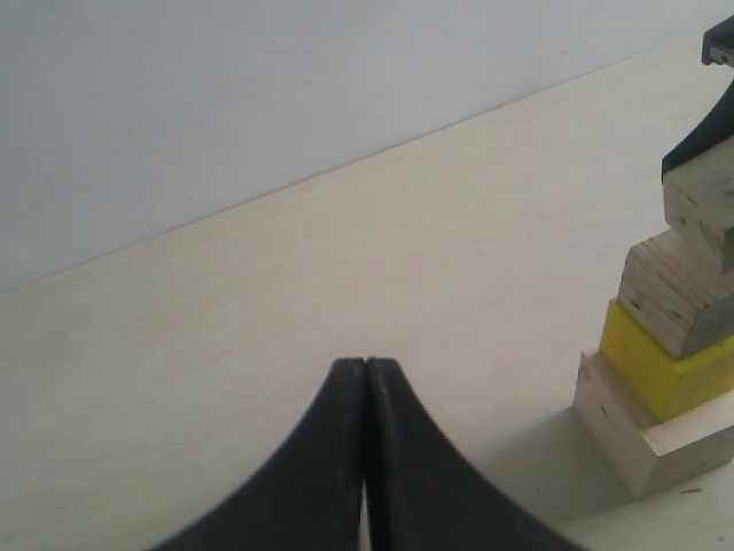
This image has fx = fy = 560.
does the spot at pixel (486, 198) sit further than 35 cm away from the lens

yes

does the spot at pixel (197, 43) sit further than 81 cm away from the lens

no

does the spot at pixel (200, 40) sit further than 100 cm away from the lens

no

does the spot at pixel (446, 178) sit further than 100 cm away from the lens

no

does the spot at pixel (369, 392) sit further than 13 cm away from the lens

no

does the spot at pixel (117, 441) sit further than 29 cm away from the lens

yes

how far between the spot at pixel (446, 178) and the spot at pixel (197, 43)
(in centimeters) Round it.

about 30 cm

